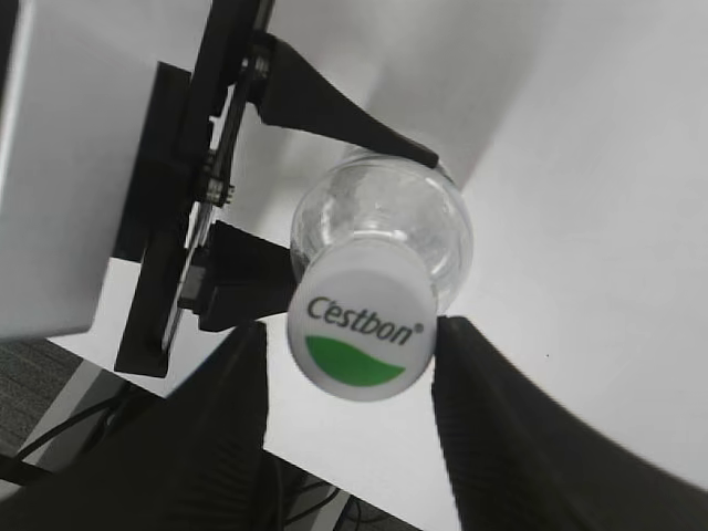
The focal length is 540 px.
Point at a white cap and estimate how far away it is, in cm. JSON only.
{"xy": [362, 314], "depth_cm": 11.6}
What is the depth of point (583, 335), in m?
0.29
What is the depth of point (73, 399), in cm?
73.0
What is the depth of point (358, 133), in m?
0.19
